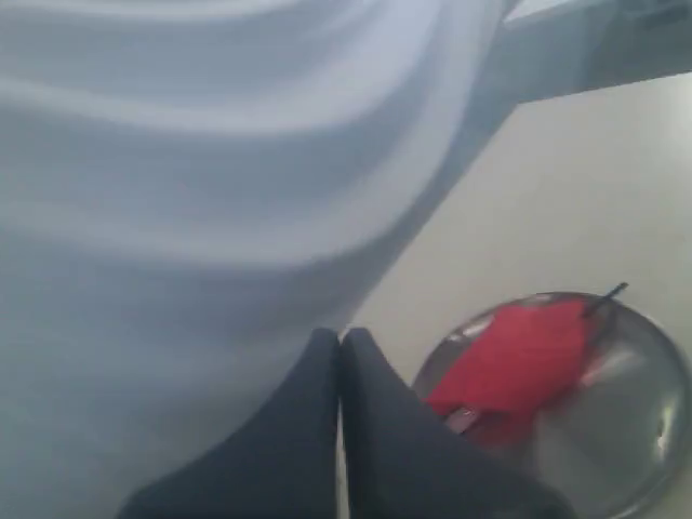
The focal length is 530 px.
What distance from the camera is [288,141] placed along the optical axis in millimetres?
1041

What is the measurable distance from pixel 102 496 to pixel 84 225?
0.453 meters

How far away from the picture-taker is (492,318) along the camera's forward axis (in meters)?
0.623

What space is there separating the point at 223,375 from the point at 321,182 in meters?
0.432

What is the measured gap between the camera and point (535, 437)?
1.573 ft

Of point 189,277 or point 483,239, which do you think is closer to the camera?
point 483,239

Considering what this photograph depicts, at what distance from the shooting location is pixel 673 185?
25.50 inches

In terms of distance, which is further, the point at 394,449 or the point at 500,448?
the point at 500,448

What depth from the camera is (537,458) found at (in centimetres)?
46.2

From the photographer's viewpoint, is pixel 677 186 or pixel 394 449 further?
pixel 677 186

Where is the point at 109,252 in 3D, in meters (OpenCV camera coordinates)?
(-0.403, 0.029, 0.921)

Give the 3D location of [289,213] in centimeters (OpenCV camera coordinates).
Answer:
(-11.2, -4.5, 108.5)

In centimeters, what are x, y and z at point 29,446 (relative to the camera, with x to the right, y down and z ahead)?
(-49.0, 32.8, 83.7)

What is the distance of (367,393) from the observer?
0.089m

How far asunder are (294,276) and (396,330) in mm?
421

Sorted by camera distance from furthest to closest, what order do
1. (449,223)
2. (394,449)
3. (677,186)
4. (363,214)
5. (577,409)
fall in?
(363,214) > (449,223) > (677,186) > (577,409) > (394,449)

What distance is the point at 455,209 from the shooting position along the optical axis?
2.896 ft

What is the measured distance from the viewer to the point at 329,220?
1115 millimetres

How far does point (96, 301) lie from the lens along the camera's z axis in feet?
2.982

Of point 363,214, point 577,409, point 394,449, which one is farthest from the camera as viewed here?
point 363,214

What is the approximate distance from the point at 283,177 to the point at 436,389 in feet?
2.057

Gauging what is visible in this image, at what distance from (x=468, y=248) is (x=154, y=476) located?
680mm

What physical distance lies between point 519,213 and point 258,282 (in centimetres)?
53.1
